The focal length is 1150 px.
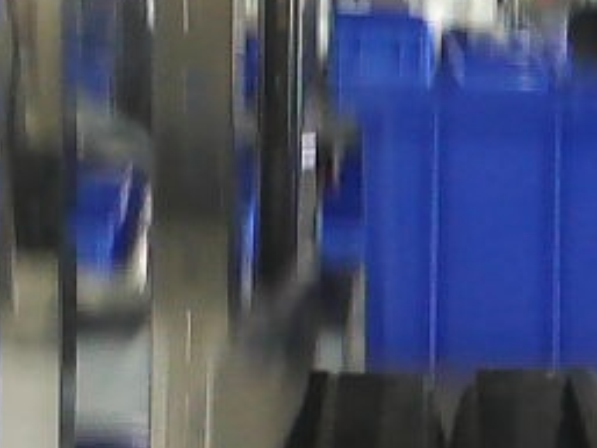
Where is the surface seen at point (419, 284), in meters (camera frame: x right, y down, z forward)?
(0.065, 0.033, 0.619)

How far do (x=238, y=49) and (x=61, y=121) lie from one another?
0.112m

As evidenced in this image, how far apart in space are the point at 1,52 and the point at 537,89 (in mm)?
322

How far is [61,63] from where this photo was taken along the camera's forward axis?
69.4 centimetres

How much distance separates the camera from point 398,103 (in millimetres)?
614

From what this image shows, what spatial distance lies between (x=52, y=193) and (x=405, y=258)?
0.736 ft

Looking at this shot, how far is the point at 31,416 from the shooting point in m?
0.735

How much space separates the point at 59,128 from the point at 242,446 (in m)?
0.232

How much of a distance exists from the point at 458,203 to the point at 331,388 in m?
0.510

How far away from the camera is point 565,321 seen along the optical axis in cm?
61.1

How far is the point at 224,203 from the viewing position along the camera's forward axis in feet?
2.387

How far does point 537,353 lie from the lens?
615 mm

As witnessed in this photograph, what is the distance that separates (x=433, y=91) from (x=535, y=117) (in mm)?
57

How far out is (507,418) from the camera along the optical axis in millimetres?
104

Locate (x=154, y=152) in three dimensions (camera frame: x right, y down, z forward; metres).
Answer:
(-0.088, -0.045, 0.726)

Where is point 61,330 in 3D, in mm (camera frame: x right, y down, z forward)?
(-141, 64, 725)

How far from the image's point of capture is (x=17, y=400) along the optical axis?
73.2 centimetres

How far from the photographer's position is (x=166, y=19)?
2.312ft
